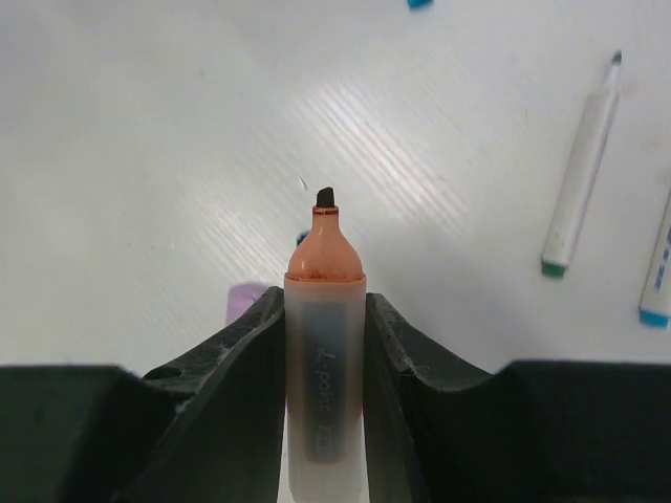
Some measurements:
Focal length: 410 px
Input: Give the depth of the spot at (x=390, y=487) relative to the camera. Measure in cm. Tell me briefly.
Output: About 7.8 cm from the camera.
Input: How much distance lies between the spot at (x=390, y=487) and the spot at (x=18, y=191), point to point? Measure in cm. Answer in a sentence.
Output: My estimate is 30.0 cm.
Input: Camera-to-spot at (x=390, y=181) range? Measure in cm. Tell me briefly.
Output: 22.2 cm.
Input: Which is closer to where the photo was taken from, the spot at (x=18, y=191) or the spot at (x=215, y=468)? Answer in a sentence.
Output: The spot at (x=215, y=468) sits closer.
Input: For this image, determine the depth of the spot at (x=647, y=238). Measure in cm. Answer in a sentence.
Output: It's roughly 19.9 cm from the lens.
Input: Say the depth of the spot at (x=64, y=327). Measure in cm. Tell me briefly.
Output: About 26.4 cm.
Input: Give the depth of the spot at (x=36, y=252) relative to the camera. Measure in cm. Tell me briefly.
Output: 26.7 cm, roughly.
